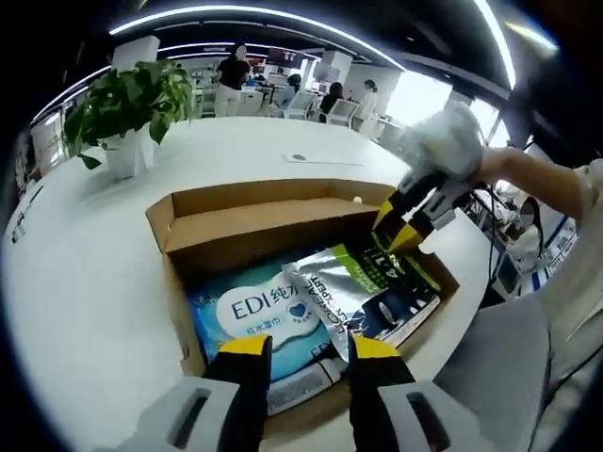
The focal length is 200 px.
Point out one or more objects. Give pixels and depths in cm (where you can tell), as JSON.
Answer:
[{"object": "small flat disc", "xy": [299, 156], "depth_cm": 55.2}, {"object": "potted plant", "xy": [127, 104]}, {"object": "grey mesh chair", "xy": [499, 377]}, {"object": "open cardboard shoe box", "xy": [170, 273], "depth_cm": 12.5}, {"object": "blue EDI wipes pack", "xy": [264, 311], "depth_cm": 17.8}]

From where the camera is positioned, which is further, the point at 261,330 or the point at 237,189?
the point at 237,189

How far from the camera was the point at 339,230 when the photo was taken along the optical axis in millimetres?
244

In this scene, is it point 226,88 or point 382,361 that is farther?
point 226,88

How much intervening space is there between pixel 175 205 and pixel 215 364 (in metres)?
0.266

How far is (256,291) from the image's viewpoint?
0.629 feet

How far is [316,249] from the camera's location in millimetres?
233

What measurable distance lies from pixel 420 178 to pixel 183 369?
306 mm

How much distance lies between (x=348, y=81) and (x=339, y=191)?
5.727 m

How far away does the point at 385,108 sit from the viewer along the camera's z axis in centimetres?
395.1

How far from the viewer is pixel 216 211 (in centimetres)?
27.8

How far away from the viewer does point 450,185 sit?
0.181m

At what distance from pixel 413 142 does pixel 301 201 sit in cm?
21.9

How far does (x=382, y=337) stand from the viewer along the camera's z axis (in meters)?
0.158

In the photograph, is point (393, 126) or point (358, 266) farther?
point (393, 126)

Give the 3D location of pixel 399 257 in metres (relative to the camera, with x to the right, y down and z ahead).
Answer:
(0.114, 0.015, 0.240)

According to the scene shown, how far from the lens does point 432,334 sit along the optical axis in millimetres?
245

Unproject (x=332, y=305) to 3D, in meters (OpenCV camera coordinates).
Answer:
(0.020, 0.055, 0.179)
